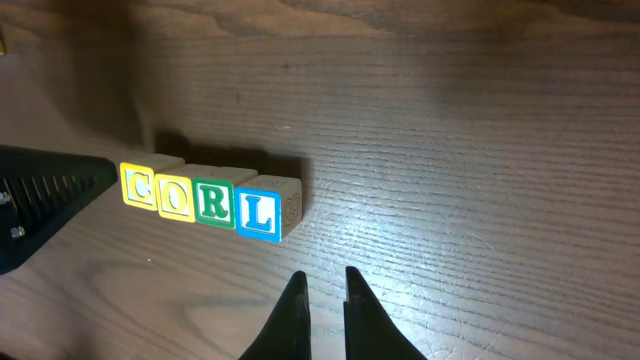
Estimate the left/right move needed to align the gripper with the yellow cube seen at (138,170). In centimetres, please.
left 11.7 cm
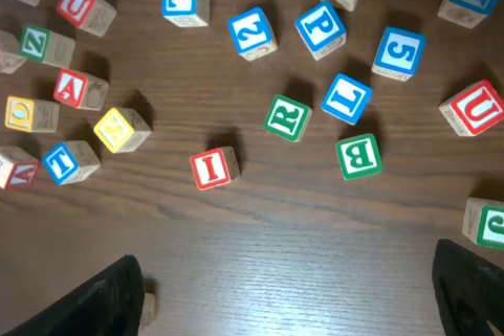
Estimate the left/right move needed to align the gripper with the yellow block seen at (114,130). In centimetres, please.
left 14.4 cm
